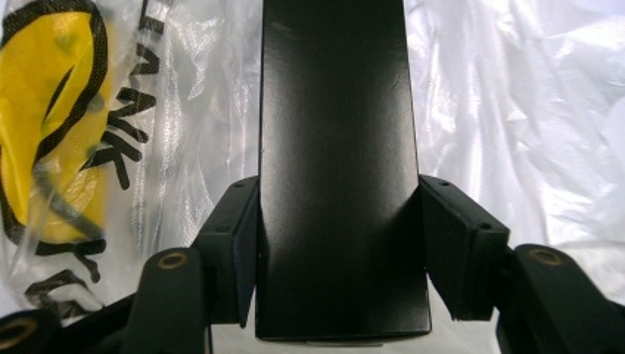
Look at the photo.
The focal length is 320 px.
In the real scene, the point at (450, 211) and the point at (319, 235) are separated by 3.5 cm, point to point.
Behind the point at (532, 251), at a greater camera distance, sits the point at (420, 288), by 2.0 cm.
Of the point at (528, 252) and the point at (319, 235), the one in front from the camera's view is the point at (528, 252).
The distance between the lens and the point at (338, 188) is 9.3 cm.
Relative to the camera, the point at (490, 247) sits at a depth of 6.9 cm.
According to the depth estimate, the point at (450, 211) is 7.8 cm from the camera.
